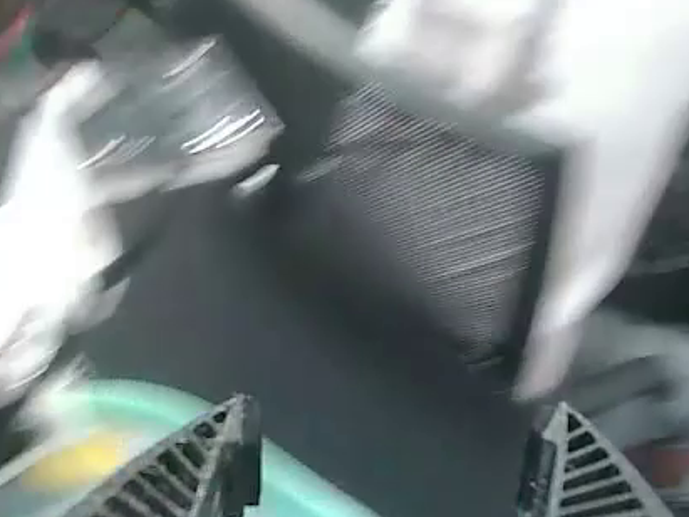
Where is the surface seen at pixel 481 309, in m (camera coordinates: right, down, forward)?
(0.122, 0.046, 0.679)

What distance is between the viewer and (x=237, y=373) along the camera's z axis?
0.51 metres

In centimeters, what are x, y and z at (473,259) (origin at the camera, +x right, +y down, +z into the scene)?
(11.0, 0.1, 65.3)

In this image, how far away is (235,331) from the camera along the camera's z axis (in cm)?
54.9

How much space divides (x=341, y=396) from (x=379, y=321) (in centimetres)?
10.0

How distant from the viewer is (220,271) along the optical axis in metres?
0.61

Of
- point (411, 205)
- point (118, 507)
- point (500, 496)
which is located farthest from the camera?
point (411, 205)

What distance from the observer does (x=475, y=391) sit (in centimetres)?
56.0

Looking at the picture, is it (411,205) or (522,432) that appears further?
(411,205)

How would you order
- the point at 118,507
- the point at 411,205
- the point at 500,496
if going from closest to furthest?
the point at 118,507
the point at 500,496
the point at 411,205

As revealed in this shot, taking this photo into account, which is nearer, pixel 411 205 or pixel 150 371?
pixel 150 371

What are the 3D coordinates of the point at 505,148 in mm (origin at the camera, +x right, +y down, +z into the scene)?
(122, -83, 589)

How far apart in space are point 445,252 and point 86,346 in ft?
1.03

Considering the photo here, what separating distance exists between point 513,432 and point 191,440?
0.46m

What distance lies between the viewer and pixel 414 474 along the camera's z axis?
47.8 cm

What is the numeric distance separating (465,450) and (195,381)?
0.610 feet

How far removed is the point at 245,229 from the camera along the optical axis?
666mm

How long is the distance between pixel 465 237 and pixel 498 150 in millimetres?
88

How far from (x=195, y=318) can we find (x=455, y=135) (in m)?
0.24

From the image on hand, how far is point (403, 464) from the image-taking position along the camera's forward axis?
0.48 metres

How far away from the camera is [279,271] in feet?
2.06

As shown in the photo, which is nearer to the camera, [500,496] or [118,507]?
[118,507]

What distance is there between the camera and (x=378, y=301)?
2.054 ft
